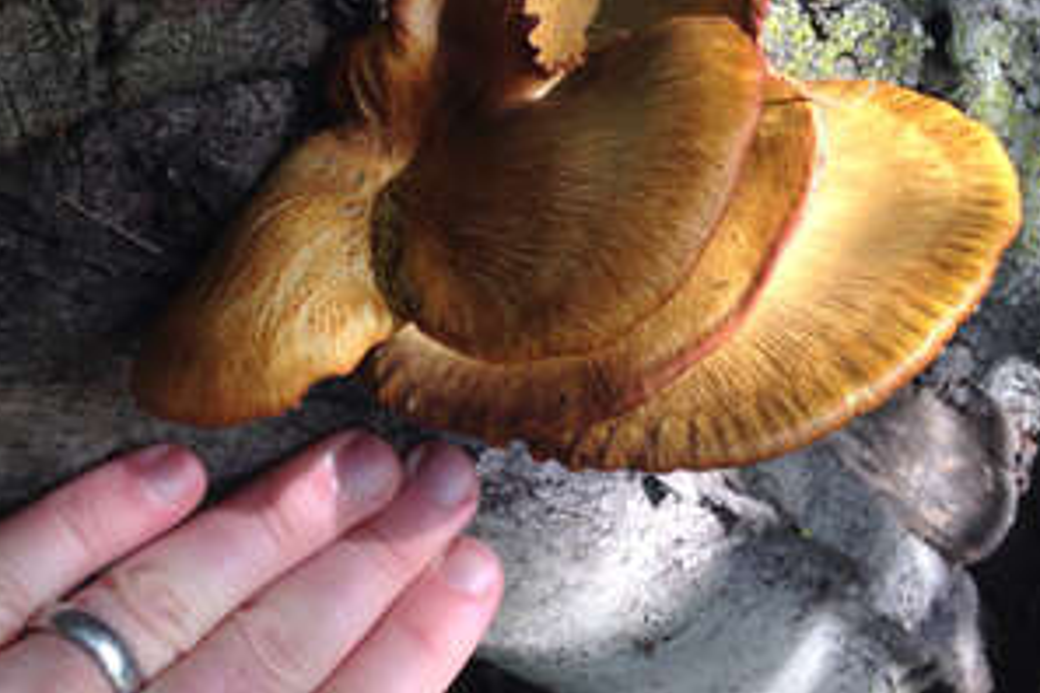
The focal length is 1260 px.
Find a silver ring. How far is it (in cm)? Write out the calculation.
Position in the image: (96, 645)
Edge pixels: (50, 607), (145, 684)
Size in the image = sqrt((145 - 50)^2 + (684 - 607)^2) = 122 px
Actual size: about 2.5 cm
Distance = focal length * actual size / size in the image = 1260 * 2.5 / 122 = 25.8 cm
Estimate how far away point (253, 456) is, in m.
0.25
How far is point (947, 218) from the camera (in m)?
0.20
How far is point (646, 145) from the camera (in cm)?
17.9
